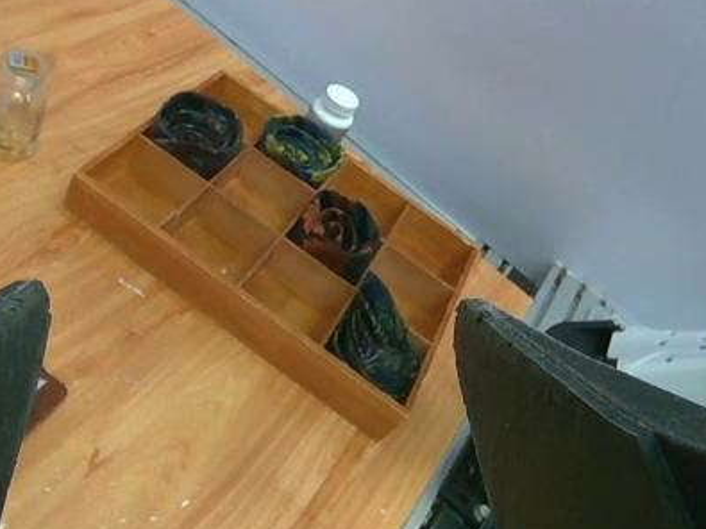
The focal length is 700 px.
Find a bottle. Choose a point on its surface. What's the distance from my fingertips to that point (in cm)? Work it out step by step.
Where the fingertips would meet: pixel (247, 302), depth ≈ 14.9 cm
Bottle: pixel (336, 106), depth ≈ 76.6 cm
Forward = object depth - fingertip depth = 76.6 - 14.9 = 61.7 cm
Right of the fingertips ≈ 9.5 cm
Down from the fingertips ≈ -13.8 cm
Total distance = √(forward² + right² + down²) = √(61.7² + 9.5² + (-13.8)²) = 63.9 cm
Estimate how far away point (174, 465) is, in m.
0.512
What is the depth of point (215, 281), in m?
0.583
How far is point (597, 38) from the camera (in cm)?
74.5
